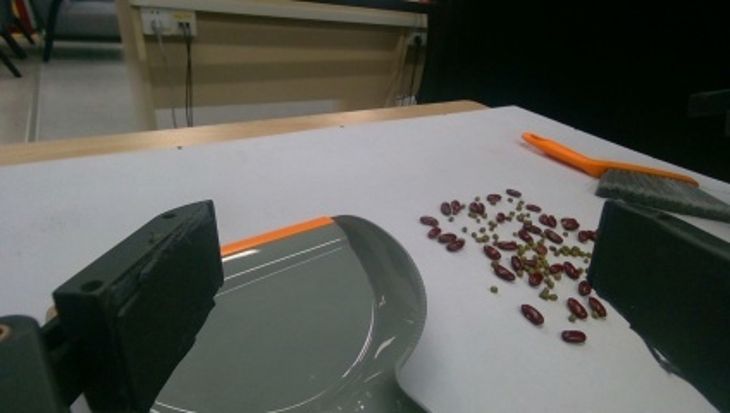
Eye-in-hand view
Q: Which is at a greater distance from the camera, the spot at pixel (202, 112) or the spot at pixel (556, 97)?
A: The spot at pixel (202, 112).
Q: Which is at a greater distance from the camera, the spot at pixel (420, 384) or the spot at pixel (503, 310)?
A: The spot at pixel (503, 310).
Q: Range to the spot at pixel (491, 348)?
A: I'd say 8.4 inches.
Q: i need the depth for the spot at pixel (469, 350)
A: 8.3 inches, roughly.
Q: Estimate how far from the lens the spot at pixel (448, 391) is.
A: It's 7.4 inches away.
